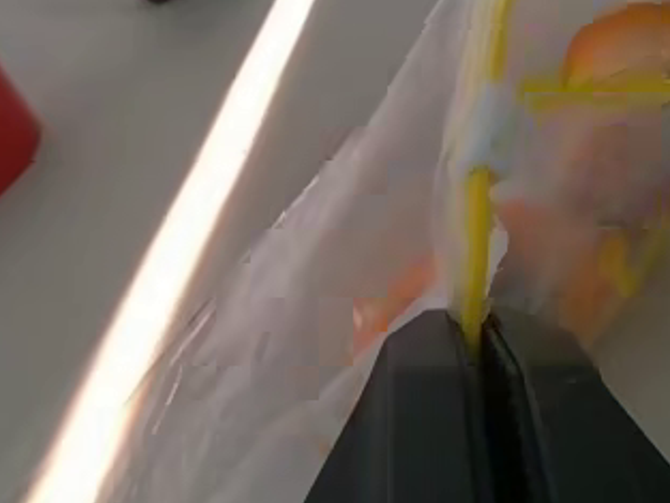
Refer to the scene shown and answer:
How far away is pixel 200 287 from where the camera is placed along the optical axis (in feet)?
0.982

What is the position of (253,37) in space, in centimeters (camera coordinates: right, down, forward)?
(-4.1, -10.8, 43.6)

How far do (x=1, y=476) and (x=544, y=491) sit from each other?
237 millimetres

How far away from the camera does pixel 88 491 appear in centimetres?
24.7

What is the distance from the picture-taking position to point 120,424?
0.860ft

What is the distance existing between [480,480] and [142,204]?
0.306m

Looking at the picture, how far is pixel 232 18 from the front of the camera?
46.3 cm

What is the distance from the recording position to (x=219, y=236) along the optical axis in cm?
31.9

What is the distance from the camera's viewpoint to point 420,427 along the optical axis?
0.233 ft

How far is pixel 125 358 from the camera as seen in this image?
0.286 metres

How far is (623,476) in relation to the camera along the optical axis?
0.066 metres

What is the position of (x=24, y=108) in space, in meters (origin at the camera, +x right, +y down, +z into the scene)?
(-0.154, -0.071, 0.433)

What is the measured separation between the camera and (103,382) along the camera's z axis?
28.0cm

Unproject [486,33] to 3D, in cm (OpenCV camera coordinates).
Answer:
(1.7, -2.5, 9.8)

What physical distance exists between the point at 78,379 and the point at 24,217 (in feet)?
0.418
